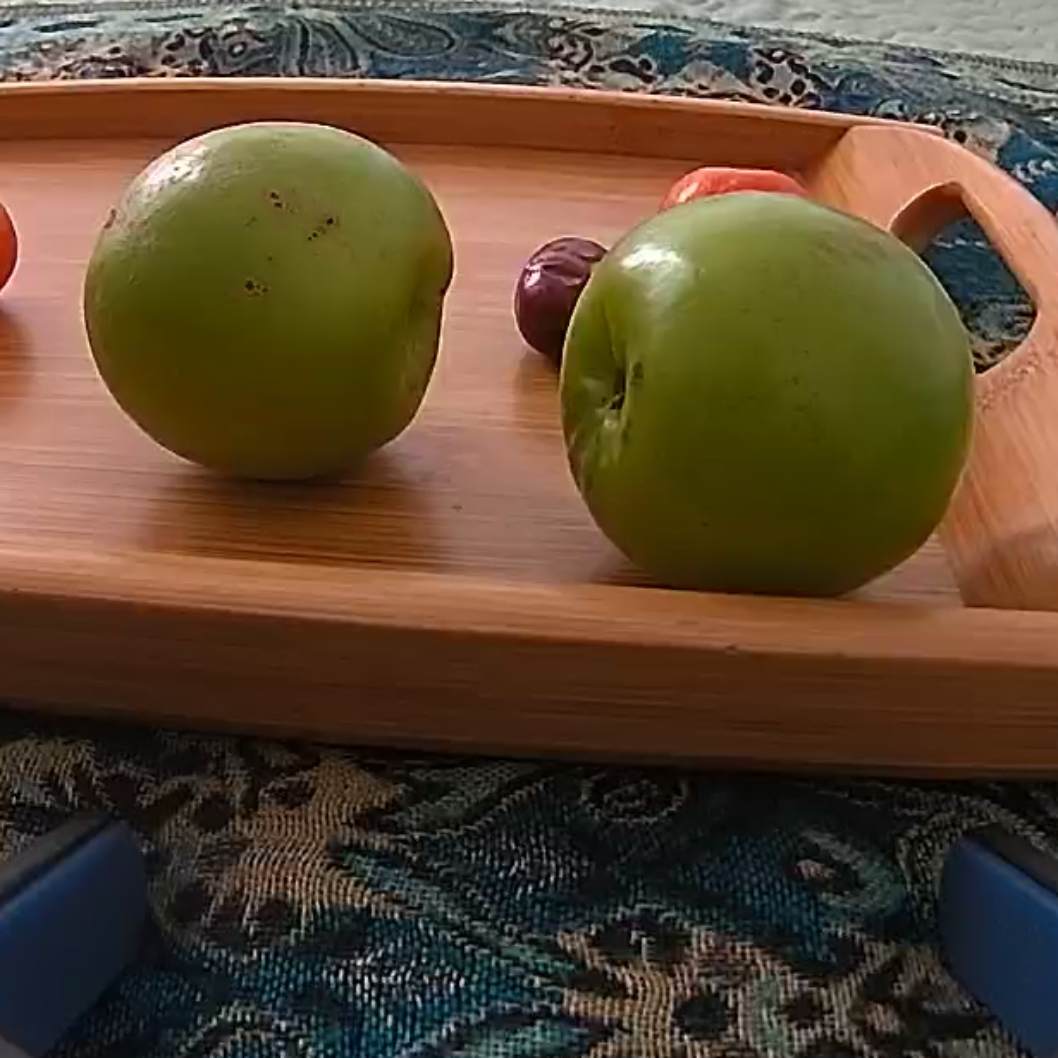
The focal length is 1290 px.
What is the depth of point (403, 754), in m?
0.170
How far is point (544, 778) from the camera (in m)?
0.168
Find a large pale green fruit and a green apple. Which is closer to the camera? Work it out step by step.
Large pale green fruit: at (270, 303), depth ≈ 18.1 cm
Green apple: at (764, 393), depth ≈ 16.0 cm
Depths: 16.0 < 18.1
Closer to the camera: green apple
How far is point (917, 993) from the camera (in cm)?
13.9
